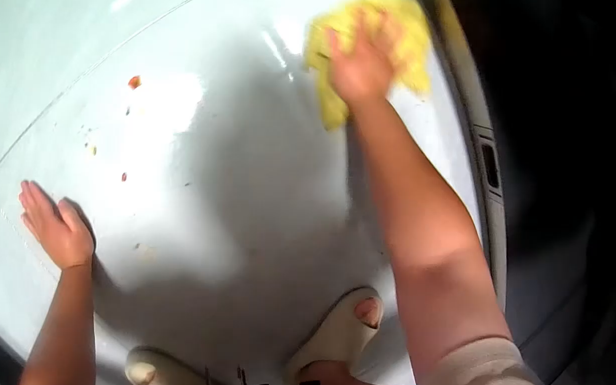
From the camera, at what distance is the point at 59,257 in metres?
0.317

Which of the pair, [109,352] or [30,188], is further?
[109,352]

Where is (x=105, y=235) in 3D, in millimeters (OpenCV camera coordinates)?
(-294, 56, 376)

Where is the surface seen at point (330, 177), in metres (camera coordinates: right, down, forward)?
(0.033, -0.022, 0.447)

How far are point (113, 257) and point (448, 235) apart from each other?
17.38 inches

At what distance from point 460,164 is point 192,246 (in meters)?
0.471

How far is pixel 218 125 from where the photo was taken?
14.99 inches

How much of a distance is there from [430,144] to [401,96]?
0.328 feet

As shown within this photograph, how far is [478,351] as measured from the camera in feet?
0.559

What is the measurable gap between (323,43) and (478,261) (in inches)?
12.35

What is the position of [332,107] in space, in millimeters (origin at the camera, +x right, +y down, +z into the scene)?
(35, -117, 411)

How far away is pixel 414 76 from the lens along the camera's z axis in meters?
0.434

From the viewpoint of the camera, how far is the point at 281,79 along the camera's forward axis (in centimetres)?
38.3

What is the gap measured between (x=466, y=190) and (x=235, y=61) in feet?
1.475

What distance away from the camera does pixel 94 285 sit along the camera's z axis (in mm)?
388

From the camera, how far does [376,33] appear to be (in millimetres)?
387

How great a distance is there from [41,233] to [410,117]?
586 mm

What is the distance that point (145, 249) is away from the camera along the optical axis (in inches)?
15.63

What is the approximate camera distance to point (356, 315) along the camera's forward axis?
1.656 ft
